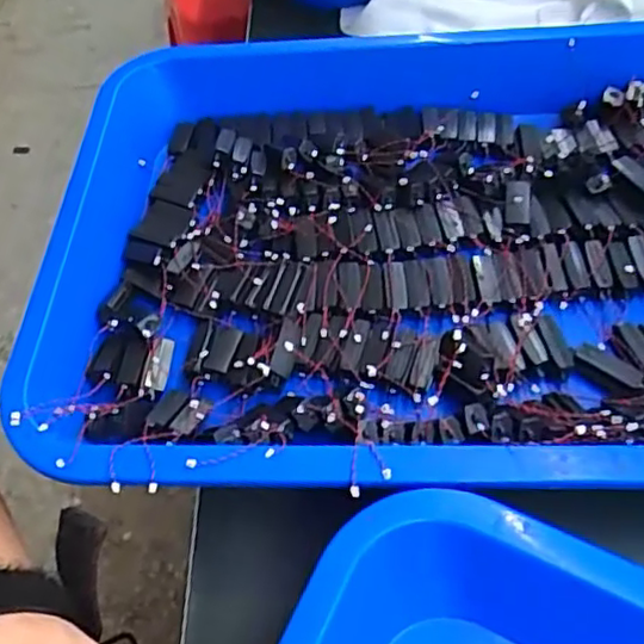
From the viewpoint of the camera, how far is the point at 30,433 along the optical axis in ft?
0.90

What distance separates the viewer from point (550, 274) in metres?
0.34

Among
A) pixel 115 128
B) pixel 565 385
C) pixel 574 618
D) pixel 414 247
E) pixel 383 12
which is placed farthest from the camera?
pixel 383 12

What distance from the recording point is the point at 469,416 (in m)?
0.29

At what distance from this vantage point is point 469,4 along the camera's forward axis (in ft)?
1.54

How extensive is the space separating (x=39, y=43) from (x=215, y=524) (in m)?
1.69

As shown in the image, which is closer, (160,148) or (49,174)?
(160,148)

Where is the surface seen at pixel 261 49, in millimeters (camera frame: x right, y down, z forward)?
(-35, -158, 405)

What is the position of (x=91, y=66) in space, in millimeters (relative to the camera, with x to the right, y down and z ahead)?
(-542, -599, 1618)

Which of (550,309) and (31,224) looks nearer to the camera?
(550,309)

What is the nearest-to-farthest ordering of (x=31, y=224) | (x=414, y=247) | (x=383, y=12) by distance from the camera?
1. (x=414, y=247)
2. (x=383, y=12)
3. (x=31, y=224)

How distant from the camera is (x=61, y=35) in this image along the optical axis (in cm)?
166.3

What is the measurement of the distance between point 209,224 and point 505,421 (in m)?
0.18

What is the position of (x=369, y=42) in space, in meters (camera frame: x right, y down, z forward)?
(0.026, -0.159, 0.399)

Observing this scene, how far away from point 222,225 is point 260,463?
0.479 feet

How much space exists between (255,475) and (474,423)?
86mm

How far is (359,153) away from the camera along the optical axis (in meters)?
0.38

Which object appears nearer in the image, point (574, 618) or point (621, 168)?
point (574, 618)

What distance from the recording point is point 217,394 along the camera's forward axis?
31.9cm

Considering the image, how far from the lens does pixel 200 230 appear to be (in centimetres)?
37.0

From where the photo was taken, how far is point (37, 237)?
1370mm

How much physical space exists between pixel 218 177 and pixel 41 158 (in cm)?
122.2

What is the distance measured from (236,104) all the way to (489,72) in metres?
0.15
